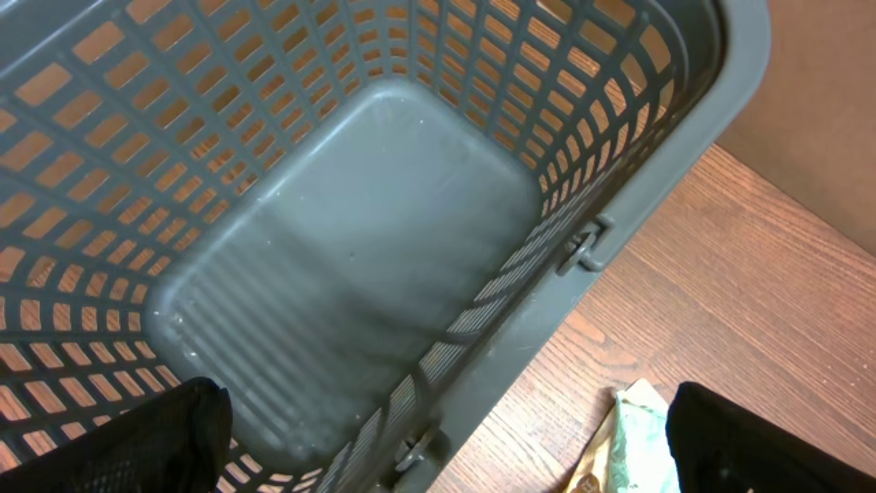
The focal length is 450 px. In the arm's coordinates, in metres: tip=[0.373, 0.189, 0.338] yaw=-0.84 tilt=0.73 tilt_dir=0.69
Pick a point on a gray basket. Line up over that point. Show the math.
Gray basket: at (409, 247)
Spot straight below the gripper: (429, 393)
Offset right in the image ~ -0.017 m
Offset up in the image ~ 0.125 m
Image right, in the arm's axes = (cos(yaw), sin(yaw)) = (cos(-0.84), sin(-0.84)) = (0.667, -0.745)
Image up, in the arm's axes = (-sin(yaw), cos(yaw)) = (0.745, 0.667)
Move = offset right * image right + offset up * image up = -0.017 * (0.667, -0.745) + 0.125 * (0.745, 0.667) = (0.082, 0.096) m
Goal = tip + move = (0.373, 0.189) + (0.082, 0.096) = (0.455, 0.285) m
Length of the move = sqrt(0.082**2 + 0.096**2) = 0.126 m
Lined up before moving (within 0.02 m)? 0.126 >= 0.02, so no
